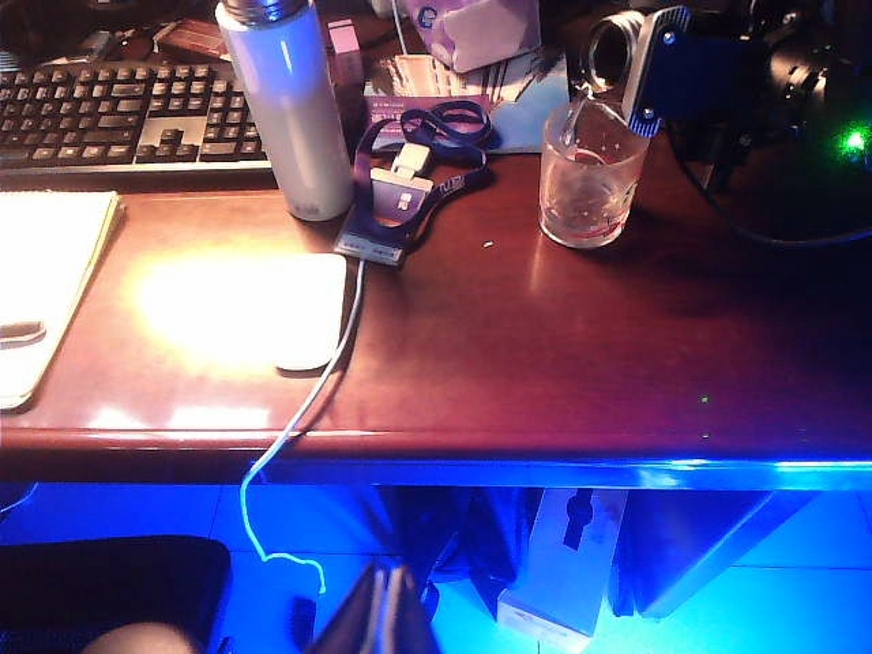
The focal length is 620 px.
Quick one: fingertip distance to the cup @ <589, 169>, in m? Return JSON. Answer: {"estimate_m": 0.394}
